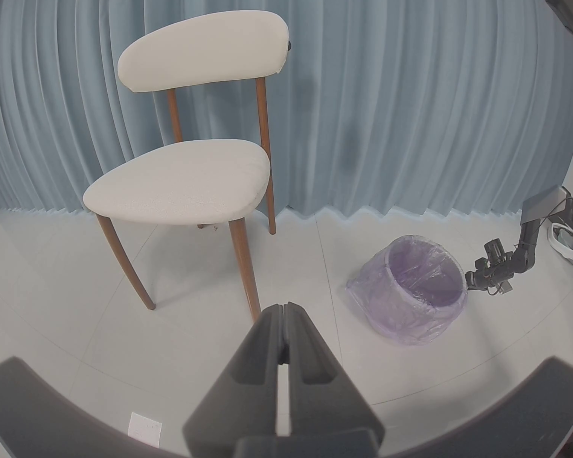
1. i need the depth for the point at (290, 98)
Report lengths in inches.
It's 25.2 inches away.
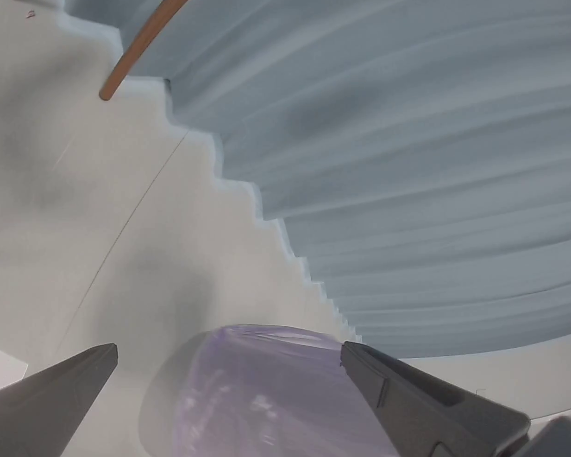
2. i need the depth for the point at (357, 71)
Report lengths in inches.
It's 18.4 inches away.
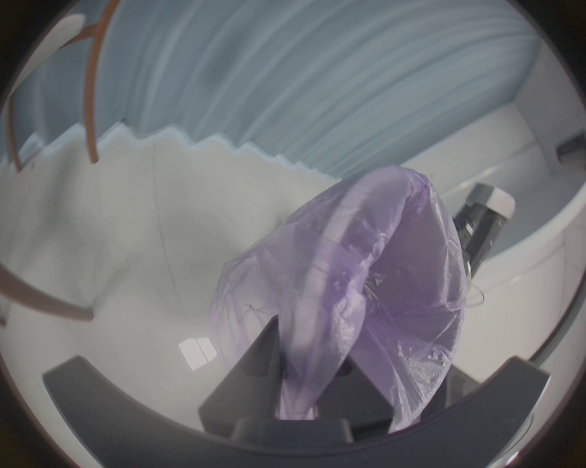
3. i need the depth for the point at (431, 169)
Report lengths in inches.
It's 59.8 inches away.
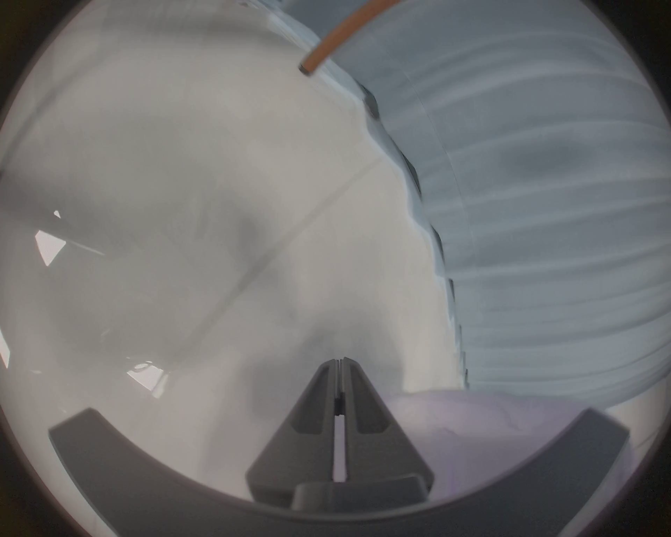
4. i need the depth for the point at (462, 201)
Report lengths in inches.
It's 12.2 inches away.
